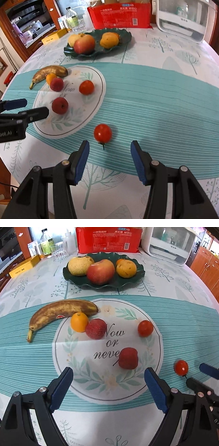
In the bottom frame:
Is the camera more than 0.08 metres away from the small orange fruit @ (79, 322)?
yes
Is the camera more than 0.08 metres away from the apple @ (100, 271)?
yes
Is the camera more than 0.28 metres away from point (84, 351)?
no
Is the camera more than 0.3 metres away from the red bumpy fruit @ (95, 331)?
no
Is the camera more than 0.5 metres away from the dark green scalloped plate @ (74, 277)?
no
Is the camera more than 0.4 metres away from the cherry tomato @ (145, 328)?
no
